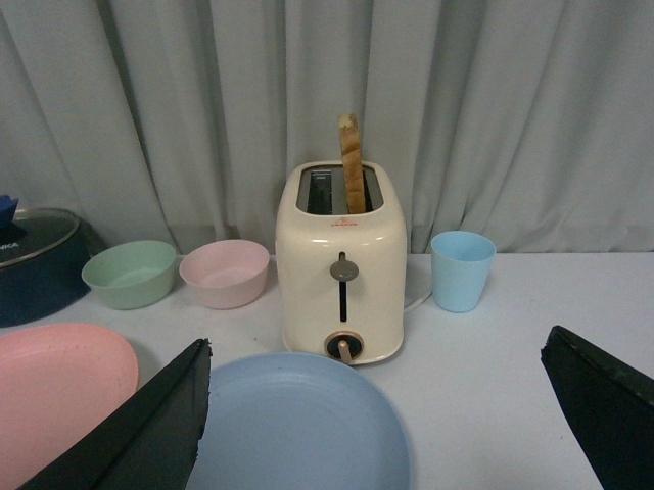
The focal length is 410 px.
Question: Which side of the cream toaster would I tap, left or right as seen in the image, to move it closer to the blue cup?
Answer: left

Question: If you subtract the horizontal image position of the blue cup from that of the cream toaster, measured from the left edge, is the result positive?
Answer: no

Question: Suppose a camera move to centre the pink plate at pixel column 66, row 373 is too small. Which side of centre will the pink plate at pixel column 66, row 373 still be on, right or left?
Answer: left

